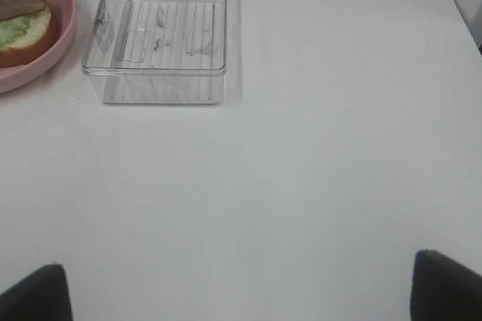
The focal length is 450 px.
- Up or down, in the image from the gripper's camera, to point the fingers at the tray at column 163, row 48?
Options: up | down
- up
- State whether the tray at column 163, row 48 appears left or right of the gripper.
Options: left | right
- left
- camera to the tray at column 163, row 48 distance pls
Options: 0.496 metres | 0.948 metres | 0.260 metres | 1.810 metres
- 0.496 metres
